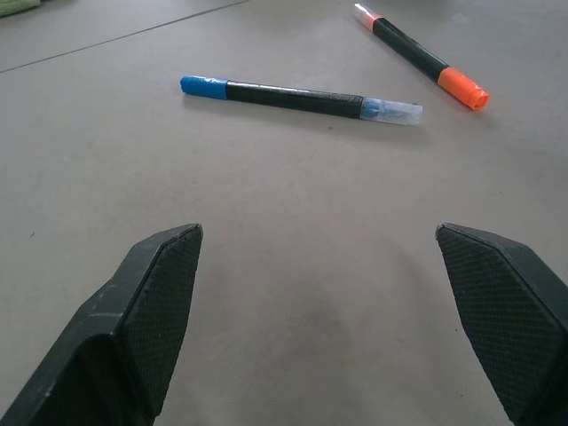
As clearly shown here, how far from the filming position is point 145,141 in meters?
0.180

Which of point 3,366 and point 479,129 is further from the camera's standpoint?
point 479,129

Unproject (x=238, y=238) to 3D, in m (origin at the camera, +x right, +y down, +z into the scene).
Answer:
(-0.018, 0.009, 0.139)

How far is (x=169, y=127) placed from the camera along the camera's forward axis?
18.6cm

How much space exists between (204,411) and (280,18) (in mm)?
269

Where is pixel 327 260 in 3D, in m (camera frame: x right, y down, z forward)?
(0.016, 0.017, 0.131)

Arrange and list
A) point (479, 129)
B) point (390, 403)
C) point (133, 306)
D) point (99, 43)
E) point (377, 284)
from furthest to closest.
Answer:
1. point (99, 43)
2. point (479, 129)
3. point (377, 284)
4. point (390, 403)
5. point (133, 306)

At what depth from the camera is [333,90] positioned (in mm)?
203

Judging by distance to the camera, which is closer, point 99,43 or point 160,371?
point 160,371

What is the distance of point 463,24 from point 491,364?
266mm

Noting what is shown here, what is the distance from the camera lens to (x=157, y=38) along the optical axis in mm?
255

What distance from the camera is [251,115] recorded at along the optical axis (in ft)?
0.625

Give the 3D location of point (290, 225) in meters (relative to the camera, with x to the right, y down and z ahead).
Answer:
(0.003, 0.004, 0.142)

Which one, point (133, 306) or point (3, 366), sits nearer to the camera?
point (133, 306)

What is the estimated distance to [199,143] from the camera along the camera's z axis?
17.7cm

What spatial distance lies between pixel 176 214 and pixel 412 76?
16.2 centimetres

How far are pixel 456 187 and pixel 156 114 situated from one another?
159 mm

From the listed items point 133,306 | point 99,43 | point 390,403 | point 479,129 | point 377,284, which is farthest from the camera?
point 99,43

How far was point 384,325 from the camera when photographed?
0.374ft

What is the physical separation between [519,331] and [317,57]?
207mm

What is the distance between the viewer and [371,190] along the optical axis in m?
0.154

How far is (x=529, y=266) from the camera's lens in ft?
0.223

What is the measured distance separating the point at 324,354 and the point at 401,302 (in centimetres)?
3.2
